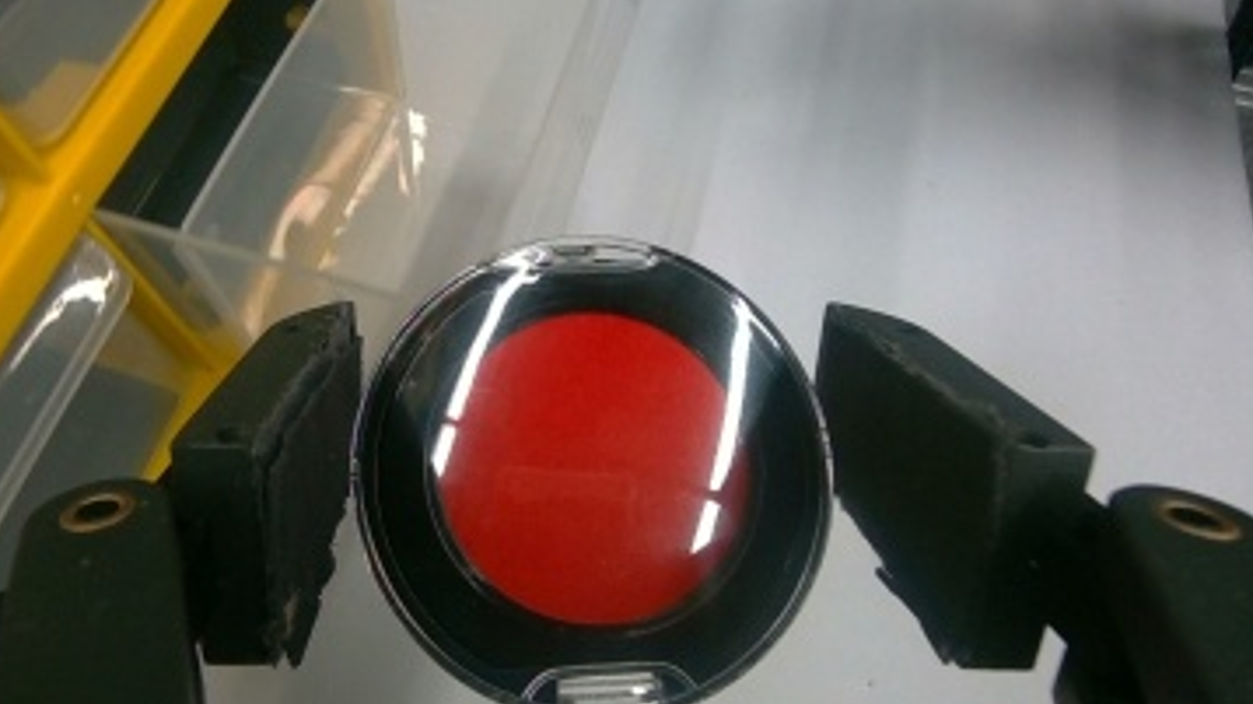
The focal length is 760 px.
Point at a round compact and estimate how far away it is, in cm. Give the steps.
Position in the image: (596, 481)
Opposite edges: (358, 479), (827, 479)
Size in the image = 827 - 358 = 469 px
Physical size ≈ 5.1 cm
Distance from the camera = focal length × physical size / size in the image = 760 × 5.1 / 469 = 8.3 cm
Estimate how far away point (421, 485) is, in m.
0.08
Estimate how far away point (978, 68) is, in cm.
32.9
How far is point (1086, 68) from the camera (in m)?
0.33
